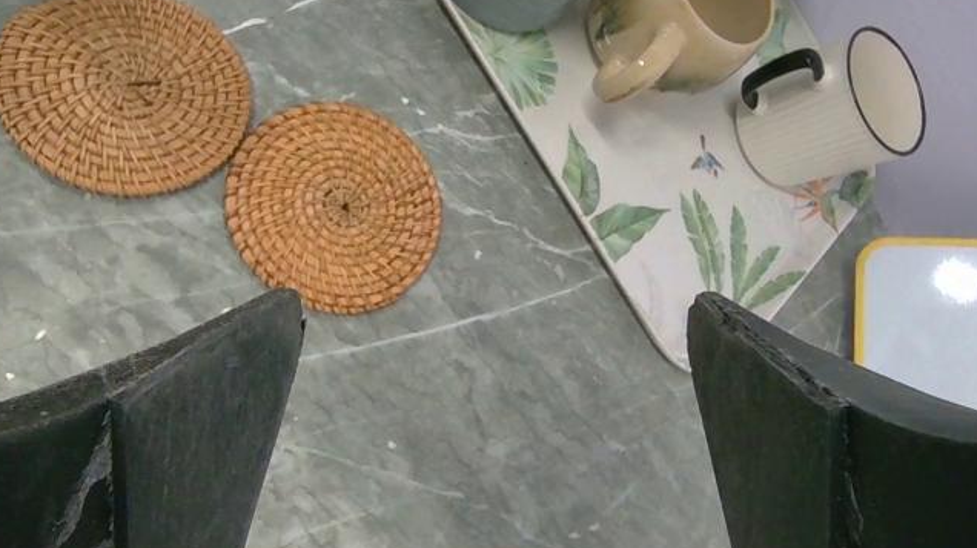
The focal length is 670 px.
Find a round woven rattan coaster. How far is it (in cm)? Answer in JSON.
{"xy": [332, 191], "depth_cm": 32.8}
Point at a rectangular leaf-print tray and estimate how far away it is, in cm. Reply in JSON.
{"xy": [695, 229], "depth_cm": 45.0}
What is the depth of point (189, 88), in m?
0.30
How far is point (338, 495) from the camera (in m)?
0.30
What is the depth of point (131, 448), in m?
0.09
